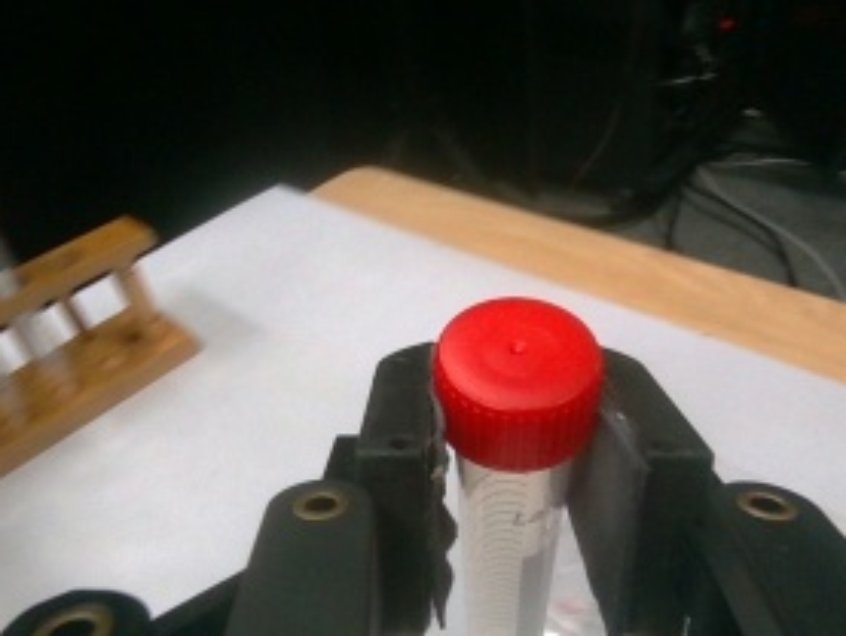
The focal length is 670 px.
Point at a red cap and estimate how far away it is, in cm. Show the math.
Position in the image: (517, 353)
Endpoints: (519, 298), (519, 469)
Apparent span = 469 - 298 = 171 px
Real span ≈ 1.9 cm
Depth = focal length × real span / apparent span = 670 × 1.9 / 171 = 7.4 cm
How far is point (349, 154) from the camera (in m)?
1.594
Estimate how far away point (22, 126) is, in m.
0.968
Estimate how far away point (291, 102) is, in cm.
139.7
